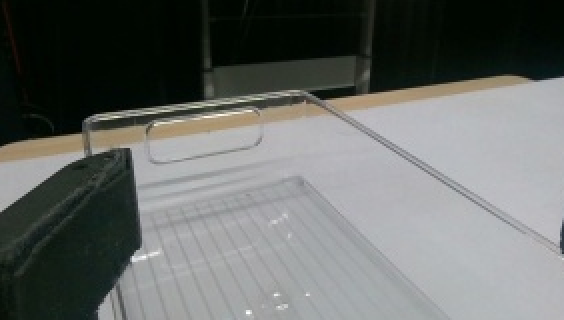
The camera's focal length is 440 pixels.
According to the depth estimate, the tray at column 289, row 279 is 27 cm from the camera.
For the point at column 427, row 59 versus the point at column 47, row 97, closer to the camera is the point at column 47, row 97.
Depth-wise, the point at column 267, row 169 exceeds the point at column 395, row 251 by 9 cm.
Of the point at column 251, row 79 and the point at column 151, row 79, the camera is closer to the point at column 151, row 79.
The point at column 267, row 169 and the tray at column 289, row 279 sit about 13 cm from each other.
